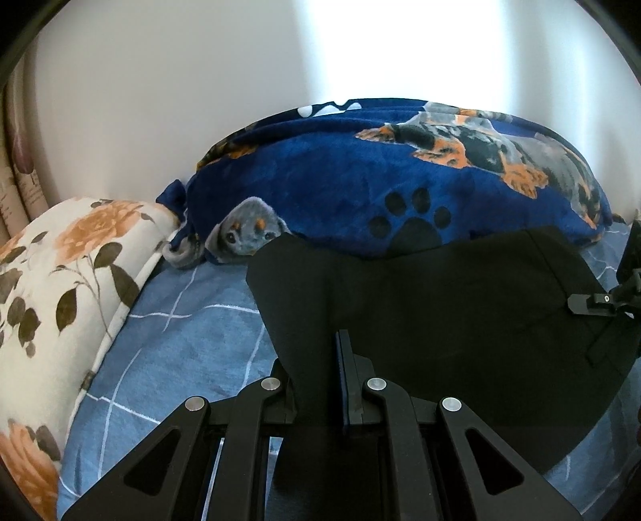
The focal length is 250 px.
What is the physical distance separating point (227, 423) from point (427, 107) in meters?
0.403

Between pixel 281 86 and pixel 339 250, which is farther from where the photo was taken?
pixel 281 86

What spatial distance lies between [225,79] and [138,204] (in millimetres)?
256

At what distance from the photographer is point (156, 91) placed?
25.8 cm

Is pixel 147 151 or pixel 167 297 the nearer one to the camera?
pixel 167 297

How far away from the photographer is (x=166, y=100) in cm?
27.7

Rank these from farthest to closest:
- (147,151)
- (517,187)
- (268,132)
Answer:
(147,151) > (268,132) > (517,187)

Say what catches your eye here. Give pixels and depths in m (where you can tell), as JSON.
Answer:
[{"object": "blue checked bedsheet", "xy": [188, 341], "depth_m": 0.203}, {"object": "black pants", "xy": [440, 304]}, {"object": "floral pillow", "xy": [60, 289]}, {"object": "dark blue dog-print blanket", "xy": [400, 168], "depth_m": 0.211}]

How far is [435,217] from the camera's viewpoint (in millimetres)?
207

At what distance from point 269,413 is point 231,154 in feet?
1.095

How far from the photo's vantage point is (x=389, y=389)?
74 millimetres

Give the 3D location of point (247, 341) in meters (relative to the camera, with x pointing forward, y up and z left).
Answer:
(0.204, -0.063, 0.066)

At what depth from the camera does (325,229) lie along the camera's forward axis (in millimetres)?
226

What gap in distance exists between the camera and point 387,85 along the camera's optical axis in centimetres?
28.7

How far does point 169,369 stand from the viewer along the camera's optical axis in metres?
0.179

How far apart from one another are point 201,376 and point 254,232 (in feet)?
0.481

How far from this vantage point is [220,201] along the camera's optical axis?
10.87 inches

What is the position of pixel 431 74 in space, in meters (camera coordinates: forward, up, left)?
(0.265, 0.305, -0.172)
